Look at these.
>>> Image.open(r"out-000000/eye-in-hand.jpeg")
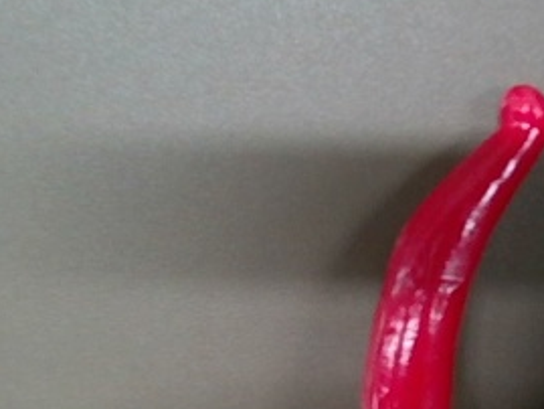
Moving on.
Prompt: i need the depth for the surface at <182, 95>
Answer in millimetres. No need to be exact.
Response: 167

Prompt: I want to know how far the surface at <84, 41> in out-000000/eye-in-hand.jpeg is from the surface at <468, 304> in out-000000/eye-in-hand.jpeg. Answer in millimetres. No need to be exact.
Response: 95

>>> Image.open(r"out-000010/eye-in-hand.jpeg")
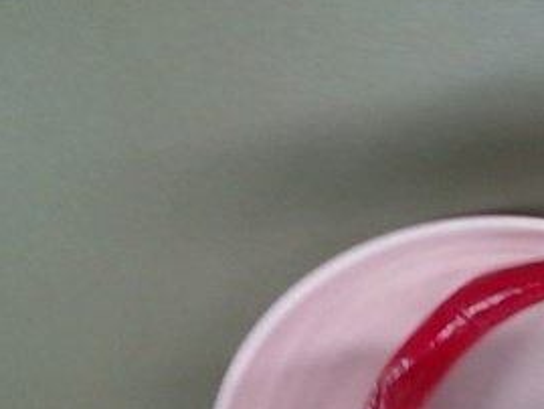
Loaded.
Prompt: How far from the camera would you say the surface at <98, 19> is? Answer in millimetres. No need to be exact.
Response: 276

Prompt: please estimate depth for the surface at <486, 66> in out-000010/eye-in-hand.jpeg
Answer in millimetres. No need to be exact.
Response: 239

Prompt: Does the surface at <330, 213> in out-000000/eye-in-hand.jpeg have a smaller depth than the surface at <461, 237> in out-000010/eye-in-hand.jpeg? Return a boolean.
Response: True

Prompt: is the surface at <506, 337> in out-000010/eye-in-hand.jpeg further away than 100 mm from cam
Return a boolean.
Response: True

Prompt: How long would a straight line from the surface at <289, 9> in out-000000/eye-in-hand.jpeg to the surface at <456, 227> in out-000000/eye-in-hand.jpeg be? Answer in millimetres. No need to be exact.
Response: 55

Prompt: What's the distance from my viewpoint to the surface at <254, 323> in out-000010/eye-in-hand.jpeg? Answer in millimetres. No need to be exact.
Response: 279

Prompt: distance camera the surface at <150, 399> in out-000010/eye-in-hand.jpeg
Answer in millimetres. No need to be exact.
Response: 298

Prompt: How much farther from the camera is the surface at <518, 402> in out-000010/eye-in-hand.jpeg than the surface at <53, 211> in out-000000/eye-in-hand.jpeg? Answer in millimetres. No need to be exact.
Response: 77

